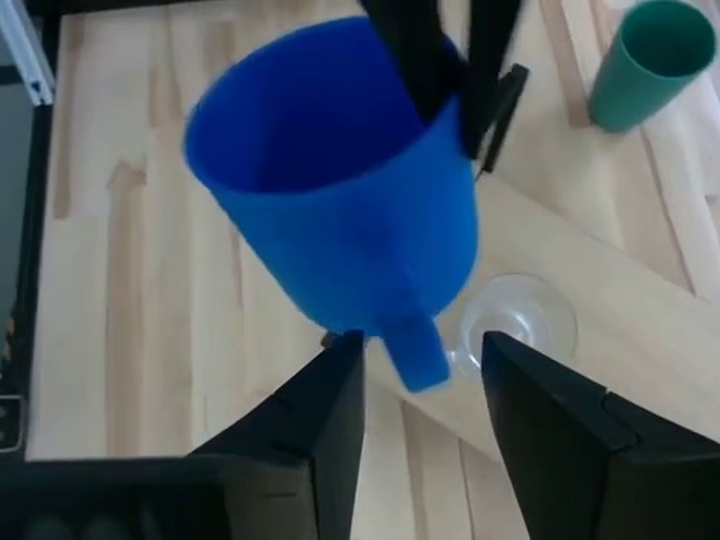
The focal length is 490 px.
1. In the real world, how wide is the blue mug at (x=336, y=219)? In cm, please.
Approximately 6.7 centimeters.
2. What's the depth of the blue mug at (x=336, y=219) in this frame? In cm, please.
Approximately 12.4 centimeters.
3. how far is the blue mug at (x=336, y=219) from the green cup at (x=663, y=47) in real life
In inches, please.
Approximately 16.9 inches.
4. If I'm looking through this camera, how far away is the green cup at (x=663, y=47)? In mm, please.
Approximately 421 millimeters.
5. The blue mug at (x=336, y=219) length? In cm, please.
Approximately 10.7 centimeters.
